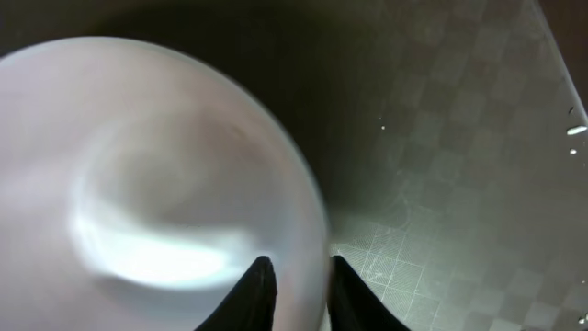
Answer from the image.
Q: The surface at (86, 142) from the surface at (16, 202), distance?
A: 3.5 cm.
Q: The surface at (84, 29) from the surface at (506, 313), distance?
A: 21.6 cm.
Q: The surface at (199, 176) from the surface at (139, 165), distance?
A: 2.5 cm.
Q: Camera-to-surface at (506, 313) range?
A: 13.1 cm.
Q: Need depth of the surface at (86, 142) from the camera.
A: 11.7 cm.
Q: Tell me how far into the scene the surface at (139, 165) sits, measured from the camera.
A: 12.1 cm.
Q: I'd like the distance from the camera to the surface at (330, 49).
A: 11.8 cm.
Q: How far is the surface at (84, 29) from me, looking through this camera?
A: 12.0 cm.
